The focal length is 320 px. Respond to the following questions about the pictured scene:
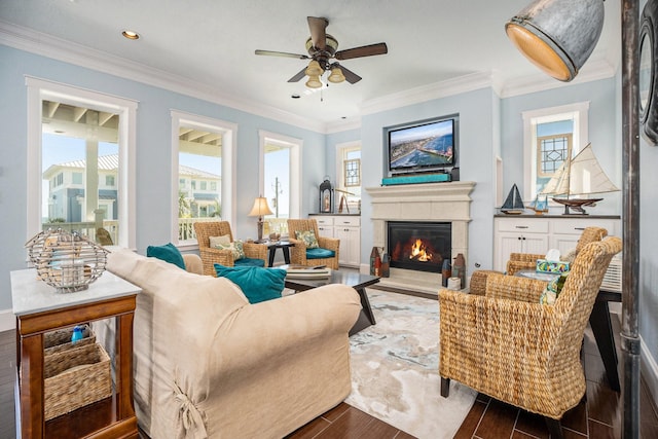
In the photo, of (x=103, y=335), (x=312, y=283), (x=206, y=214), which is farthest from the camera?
(x=206, y=214)

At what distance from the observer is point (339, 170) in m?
6.56

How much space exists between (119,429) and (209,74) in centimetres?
402

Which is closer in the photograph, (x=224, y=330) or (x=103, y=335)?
(x=224, y=330)

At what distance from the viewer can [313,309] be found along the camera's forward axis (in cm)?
155

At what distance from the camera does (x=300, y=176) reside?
6.21 metres

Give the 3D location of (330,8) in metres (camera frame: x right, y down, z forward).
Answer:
(0.01, -1.87, 2.87)

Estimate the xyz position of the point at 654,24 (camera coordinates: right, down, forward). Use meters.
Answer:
(1.68, -1.01, 1.67)

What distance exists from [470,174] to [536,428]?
332 centimetres

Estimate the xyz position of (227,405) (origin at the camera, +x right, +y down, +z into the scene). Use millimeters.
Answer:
(-418, 767, 1336)

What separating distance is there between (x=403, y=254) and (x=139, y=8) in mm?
4325

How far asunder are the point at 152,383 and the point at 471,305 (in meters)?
1.59

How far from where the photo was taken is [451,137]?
4.55m

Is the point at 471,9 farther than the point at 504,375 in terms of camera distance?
Yes

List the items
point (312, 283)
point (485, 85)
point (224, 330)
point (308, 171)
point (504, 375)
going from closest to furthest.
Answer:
point (224, 330) < point (504, 375) < point (312, 283) < point (485, 85) < point (308, 171)

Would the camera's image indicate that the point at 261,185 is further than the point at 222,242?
Yes

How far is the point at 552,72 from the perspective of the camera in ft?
3.08

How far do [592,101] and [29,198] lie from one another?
6321 mm

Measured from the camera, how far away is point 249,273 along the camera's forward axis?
1.62 metres

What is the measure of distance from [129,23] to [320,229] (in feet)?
13.8

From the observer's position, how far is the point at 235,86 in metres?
4.64

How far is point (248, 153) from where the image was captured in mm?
5273

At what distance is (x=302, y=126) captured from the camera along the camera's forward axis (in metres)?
6.21
